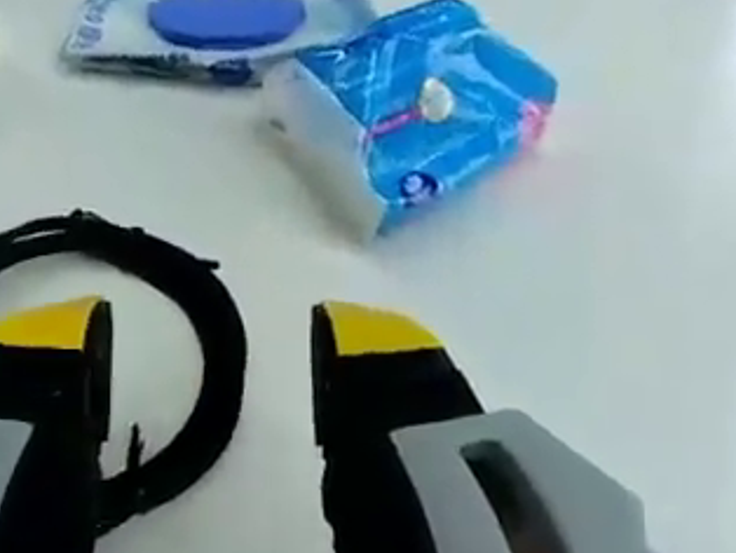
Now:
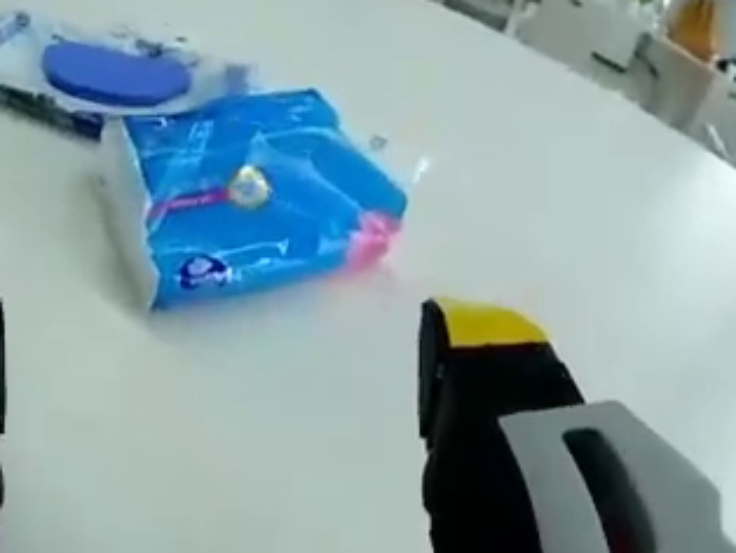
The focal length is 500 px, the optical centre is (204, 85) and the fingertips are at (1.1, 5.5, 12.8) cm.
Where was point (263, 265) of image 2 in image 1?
[461, 170]
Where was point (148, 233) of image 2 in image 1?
[364, 163]
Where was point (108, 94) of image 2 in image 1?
[232, 39]
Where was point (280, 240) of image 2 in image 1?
[469, 142]
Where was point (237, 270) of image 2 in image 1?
[444, 180]
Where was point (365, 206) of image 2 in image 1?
[525, 95]
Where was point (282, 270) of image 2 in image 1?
[474, 171]
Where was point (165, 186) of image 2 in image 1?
[368, 114]
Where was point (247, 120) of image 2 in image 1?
[415, 35]
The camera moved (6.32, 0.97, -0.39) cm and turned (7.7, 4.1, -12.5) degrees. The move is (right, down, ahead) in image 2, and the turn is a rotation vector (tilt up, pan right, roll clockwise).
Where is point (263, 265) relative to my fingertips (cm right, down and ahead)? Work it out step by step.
In image 1: (461, 170)
Lens distortion: too large to triangulate
Depth by eye ~ 21.1 cm
Right of the camera ~ 2.6 cm
Down from the camera ~ 8.0 cm
From the fingertips = (right, down, depth) - fingertips = (2.6, 8.0, 21.1) - (1.1, 5.5, 12.8) = (1.5, 2.5, 8.3) cm
Would the fingertips close on that exact spot? no
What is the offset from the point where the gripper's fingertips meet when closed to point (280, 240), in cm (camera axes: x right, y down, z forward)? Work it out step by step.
In image 1: (469, 142)
Lens distortion: too large to triangulate
Depth by eye ~ 21.6 cm
Right of the camera ~ 3.4 cm
Down from the camera ~ 7.0 cm
From the fingertips = (right, down, depth) - fingertips = (3.4, 7.0, 21.6) - (1.1, 5.5, 12.8) = (2.3, 1.5, 8.8) cm
Would the fingertips close on that exact spot? no
